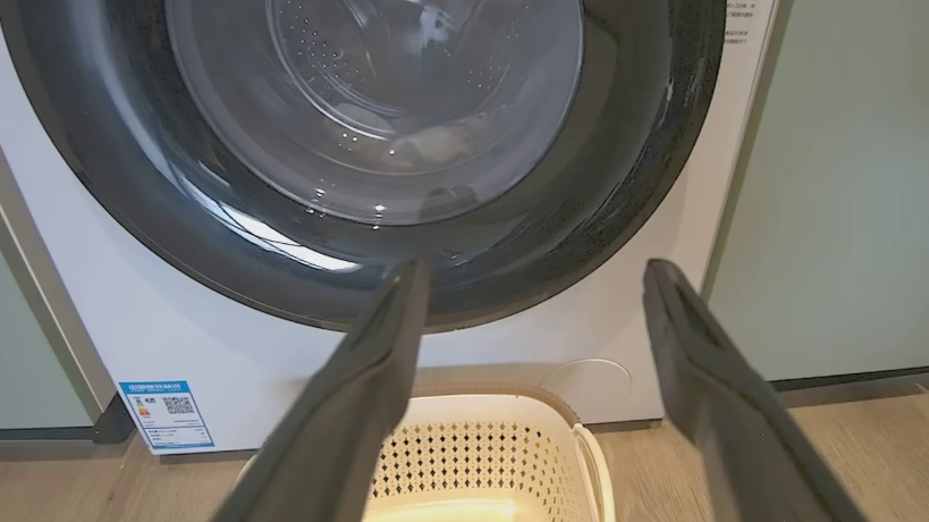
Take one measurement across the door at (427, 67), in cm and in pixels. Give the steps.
Actual size ≈ 47.2 cm
Opposite edges: (15, 67), (719, 67)
Apparent size = 719 − 15 = 704 px
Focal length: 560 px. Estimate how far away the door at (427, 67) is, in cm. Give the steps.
Distance = focal length × actual size / apparent size = 560 × 47.2 / 704 = 37.5 cm
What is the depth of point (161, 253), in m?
0.433
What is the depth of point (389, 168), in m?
0.464
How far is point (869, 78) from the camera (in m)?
0.460
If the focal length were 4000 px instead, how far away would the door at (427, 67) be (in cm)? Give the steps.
Distance = focal length × actual size / apparent size = 4000 × 47.2 / 704 = 268.2 cm
